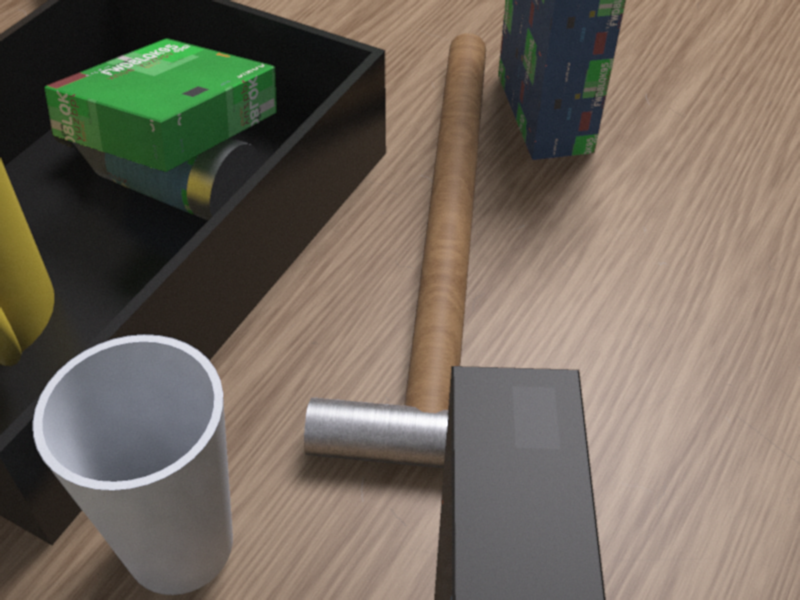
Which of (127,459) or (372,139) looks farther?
(372,139)

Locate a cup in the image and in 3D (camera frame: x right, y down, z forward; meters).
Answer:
(136, 435), at (-0.108, 0.056, 0.388)

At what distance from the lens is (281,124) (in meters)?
0.600

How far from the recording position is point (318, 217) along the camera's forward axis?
1.747ft

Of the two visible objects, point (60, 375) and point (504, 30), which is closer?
point (60, 375)

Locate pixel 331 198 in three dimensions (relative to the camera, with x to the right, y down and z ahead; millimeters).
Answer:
(-39, -58, 539)

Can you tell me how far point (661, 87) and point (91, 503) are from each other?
46.7cm

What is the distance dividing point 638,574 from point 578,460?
182 mm

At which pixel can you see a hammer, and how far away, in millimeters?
(436, 301), 473 millimeters

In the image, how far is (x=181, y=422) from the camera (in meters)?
0.385

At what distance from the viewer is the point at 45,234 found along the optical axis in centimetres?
53.4

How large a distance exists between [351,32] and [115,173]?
22.3 centimetres

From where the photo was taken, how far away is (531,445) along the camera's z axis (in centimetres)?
25.2

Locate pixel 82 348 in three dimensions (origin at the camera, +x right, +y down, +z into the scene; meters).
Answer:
(-0.162, 0.025, 0.481)

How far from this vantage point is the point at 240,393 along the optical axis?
0.467 metres

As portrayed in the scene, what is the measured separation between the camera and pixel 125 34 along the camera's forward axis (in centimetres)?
62.4

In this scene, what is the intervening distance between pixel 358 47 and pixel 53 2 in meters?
0.188

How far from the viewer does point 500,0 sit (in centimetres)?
70.1
